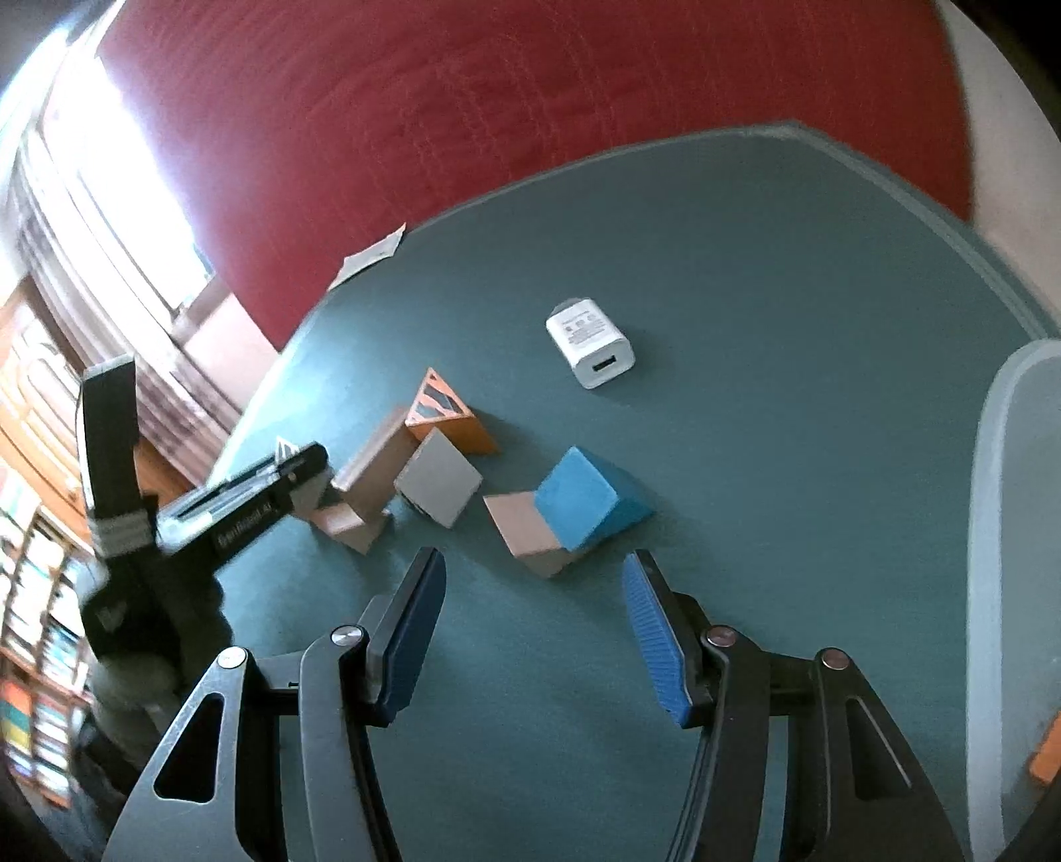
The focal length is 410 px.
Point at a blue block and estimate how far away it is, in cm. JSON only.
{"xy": [587, 501], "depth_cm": 13.4}
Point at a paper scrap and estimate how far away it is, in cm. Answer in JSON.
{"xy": [381, 249], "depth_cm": 55.5}
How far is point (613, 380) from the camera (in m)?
0.191
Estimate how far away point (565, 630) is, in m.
0.130
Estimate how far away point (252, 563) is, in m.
0.231
